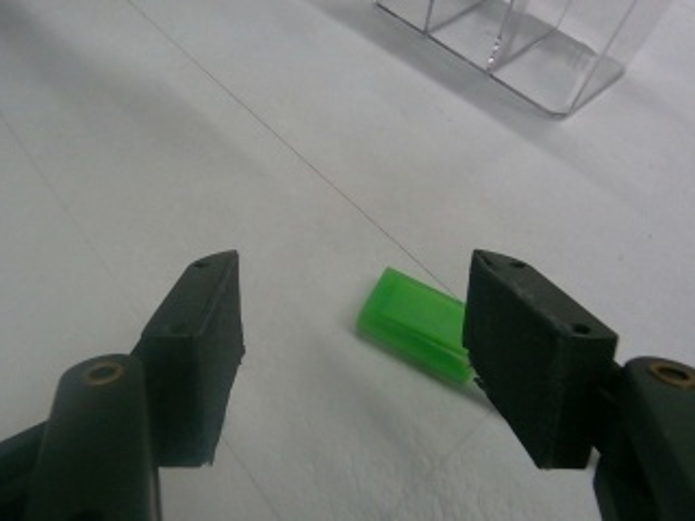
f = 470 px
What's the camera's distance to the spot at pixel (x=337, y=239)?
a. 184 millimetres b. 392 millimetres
a
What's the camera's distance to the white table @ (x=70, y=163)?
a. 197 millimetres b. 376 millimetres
a
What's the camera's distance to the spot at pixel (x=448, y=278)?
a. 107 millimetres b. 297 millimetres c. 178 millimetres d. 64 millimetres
c
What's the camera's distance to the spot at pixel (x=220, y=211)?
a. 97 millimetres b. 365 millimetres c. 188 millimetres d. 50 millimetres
c
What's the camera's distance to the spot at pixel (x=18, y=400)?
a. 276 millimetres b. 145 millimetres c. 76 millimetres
b
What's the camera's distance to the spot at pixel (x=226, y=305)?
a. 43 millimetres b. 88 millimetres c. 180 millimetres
b
